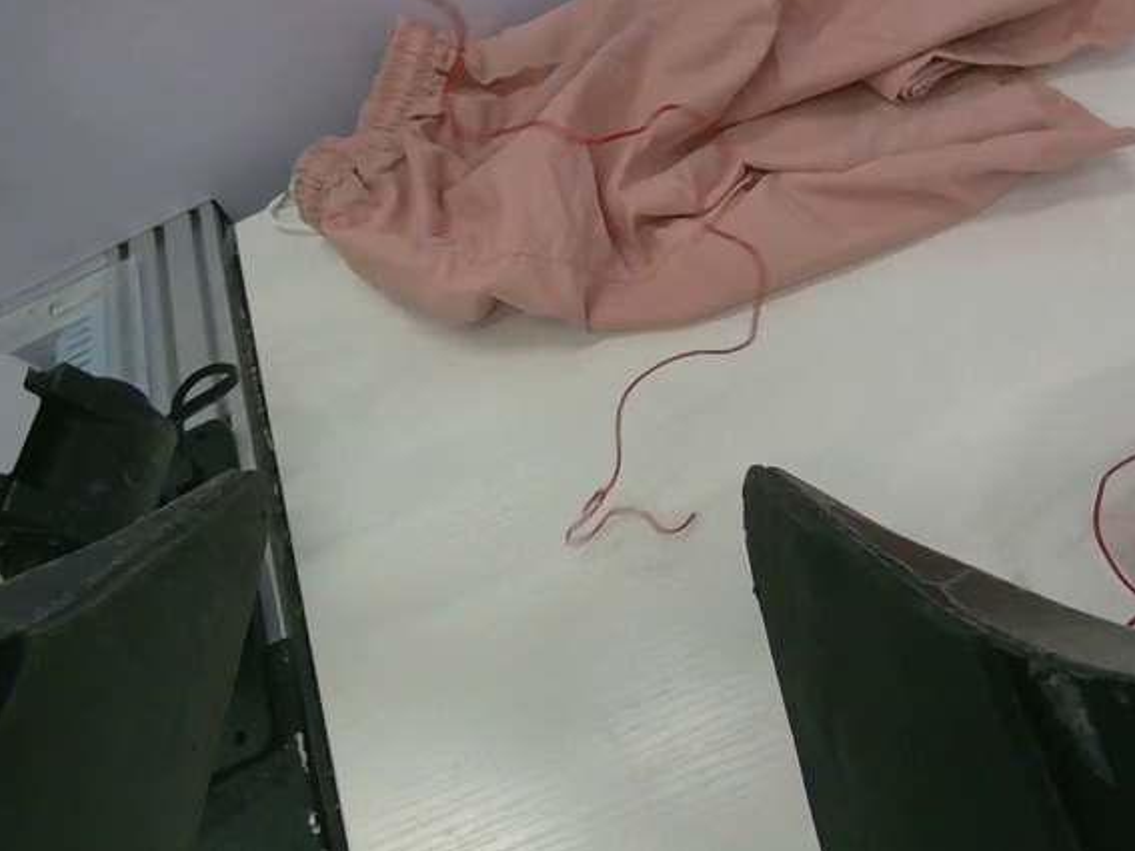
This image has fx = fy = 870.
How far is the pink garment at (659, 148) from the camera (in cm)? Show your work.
True size: about 42.4 cm
Opposite edges: (303, 216), (1035, 78)
Size in the image = sqrt((1035 - 303)^2 + (216 - 78)^2) = 745 px
Distance from the camera = focal length * true size / size in the image = 870 * 42.4 / 745 = 49.5 cm
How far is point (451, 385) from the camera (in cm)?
47.8
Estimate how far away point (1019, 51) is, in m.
0.468
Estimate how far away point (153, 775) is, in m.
0.101
